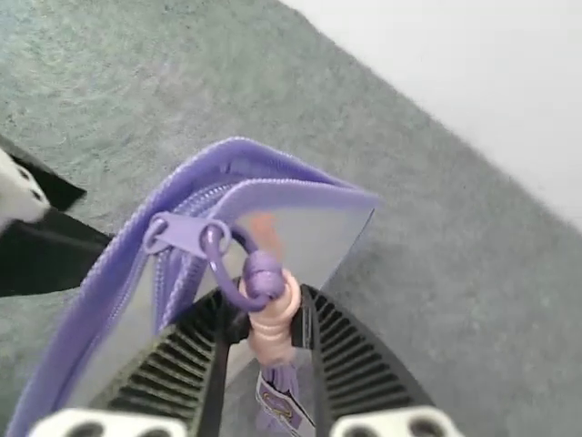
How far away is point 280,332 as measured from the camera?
0.12m

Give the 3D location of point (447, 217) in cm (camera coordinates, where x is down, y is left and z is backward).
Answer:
(-0.2, -14.4, -39.8)

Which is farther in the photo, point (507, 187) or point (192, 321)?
point (507, 187)

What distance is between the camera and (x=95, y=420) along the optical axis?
71mm

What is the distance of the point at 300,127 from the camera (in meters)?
0.40

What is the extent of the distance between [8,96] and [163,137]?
126 millimetres

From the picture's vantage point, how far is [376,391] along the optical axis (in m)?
0.08

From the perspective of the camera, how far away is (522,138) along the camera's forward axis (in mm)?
420

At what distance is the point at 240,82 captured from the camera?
1.337 feet

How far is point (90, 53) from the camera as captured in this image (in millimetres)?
376

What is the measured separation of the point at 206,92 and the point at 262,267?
1.050 ft

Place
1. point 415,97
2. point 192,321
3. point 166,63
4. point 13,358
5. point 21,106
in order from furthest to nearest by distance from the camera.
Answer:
point 415,97
point 166,63
point 21,106
point 13,358
point 192,321

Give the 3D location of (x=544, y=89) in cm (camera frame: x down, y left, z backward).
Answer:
(-11.9, -22.6, -38.0)

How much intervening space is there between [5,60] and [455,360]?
1.490ft

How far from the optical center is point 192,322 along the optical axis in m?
0.10

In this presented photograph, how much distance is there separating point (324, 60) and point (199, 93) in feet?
0.48

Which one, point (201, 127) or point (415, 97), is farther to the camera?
point (415, 97)

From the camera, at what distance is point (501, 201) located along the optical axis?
426 mm

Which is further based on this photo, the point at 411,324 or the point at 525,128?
the point at 525,128

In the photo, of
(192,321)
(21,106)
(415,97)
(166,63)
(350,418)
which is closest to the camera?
(350,418)

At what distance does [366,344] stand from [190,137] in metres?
0.31

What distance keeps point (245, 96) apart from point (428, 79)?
20.1 centimetres

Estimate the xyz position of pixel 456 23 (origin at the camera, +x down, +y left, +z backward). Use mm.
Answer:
(-187, -150, -394)
